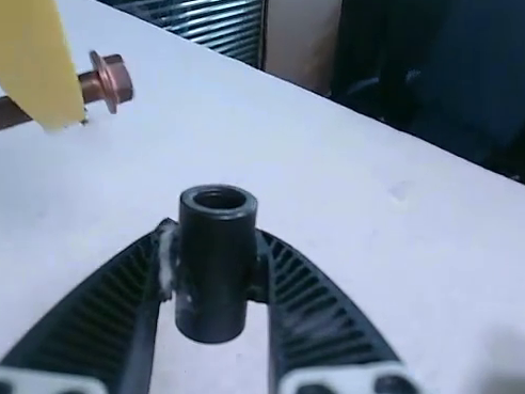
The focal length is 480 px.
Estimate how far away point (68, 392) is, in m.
0.075
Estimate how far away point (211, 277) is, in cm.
12.2
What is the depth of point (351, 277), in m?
0.302
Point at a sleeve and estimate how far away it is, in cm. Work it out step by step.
Pixel: (216, 268)
Endpoints: (215, 185), (215, 343)
Span in the image = 343 - 185 = 158 px
Physical span ≈ 4.2 cm
Depth = focal length × physical span / span in the image = 480 × 4.2 / 158 = 12.8 cm
